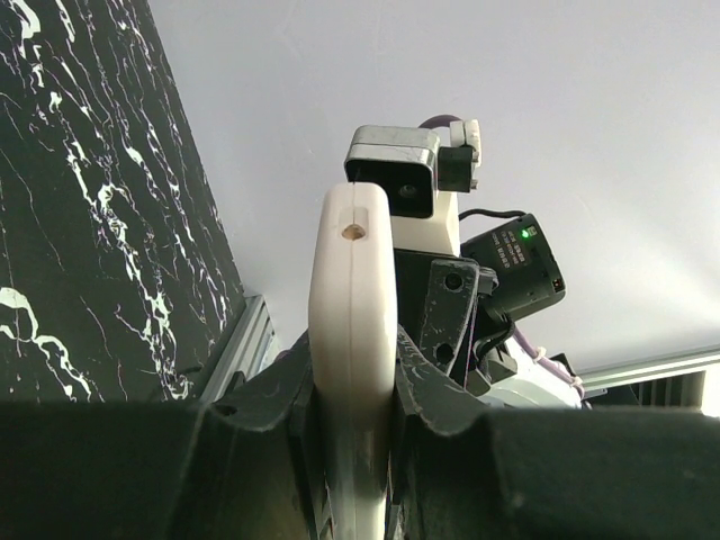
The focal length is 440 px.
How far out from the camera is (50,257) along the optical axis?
0.969 ft

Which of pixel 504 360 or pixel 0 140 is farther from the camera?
pixel 504 360

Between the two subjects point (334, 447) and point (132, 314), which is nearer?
point (334, 447)

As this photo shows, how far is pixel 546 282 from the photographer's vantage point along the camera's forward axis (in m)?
0.274

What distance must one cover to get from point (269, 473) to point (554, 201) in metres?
0.750

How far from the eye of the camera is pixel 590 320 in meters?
0.802

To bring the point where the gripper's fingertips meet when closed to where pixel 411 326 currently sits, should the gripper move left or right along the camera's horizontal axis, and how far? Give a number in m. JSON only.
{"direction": "right", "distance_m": 0.026}

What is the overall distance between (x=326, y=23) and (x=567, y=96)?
370 mm

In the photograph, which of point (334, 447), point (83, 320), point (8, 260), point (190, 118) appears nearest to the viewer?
point (334, 447)

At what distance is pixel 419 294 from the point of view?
0.216m

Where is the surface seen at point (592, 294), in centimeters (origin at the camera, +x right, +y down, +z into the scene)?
(41.3, 3.6, 78.0)

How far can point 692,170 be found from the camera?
69.1 cm

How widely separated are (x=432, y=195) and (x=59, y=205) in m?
0.274

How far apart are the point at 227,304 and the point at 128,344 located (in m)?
0.245

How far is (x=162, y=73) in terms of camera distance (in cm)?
53.8

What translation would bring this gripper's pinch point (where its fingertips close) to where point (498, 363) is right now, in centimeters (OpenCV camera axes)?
(11.0, 5.1, 19.6)

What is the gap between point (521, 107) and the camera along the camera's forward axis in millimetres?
658

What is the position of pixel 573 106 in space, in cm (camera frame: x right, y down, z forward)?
(31.9, -25.3, 65.6)

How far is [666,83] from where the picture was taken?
64.2 cm

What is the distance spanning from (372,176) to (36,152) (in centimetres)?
25.4

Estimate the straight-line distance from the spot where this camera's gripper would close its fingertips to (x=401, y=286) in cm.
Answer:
7.4

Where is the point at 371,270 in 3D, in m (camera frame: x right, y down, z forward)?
(0.002, -0.001, 0.083)

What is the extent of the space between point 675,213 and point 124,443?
88.0 centimetres

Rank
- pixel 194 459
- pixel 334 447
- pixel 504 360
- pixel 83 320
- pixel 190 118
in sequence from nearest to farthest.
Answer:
pixel 194 459 → pixel 334 447 → pixel 83 320 → pixel 504 360 → pixel 190 118

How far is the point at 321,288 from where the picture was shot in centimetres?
8.0

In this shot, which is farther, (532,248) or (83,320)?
(83,320)

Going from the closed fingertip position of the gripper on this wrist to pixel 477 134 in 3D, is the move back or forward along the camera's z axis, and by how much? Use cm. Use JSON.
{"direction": "forward", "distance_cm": 6.3}
